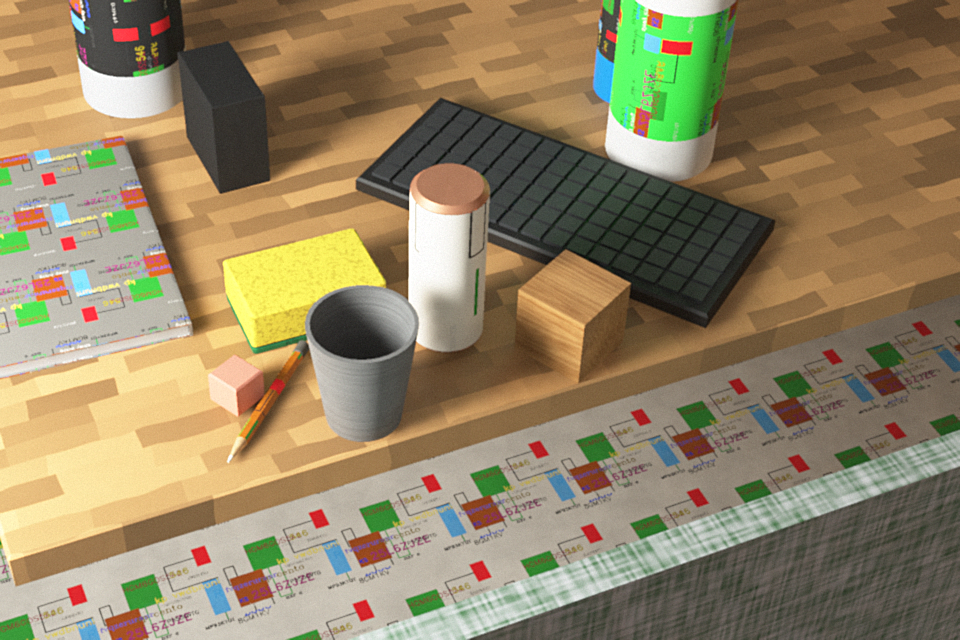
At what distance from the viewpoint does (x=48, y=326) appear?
1148 mm

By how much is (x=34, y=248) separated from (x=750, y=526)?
2.128 feet

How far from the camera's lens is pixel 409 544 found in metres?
2.24

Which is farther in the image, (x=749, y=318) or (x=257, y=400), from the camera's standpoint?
(x=749, y=318)

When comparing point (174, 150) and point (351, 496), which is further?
point (351, 496)

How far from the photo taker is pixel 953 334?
2.59 metres

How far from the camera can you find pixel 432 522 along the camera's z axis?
7.447 ft

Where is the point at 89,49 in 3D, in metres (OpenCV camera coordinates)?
(-0.313, -0.217, 1.312)

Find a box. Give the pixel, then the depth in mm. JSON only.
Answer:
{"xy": [224, 116], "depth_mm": 1232}

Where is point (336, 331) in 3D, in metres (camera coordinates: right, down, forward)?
(-0.096, 0.008, 1.092)

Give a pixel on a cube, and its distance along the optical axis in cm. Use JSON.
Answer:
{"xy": [236, 385], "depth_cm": 109.3}

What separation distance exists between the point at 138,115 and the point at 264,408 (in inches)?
14.21

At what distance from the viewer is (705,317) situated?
1.18 meters

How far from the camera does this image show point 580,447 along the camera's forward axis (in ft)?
7.82

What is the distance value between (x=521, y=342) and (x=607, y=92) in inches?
12.47

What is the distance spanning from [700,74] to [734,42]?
9.19 inches

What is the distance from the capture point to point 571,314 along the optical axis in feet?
3.65

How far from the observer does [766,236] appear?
4.113 feet

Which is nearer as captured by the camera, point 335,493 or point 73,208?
point 73,208
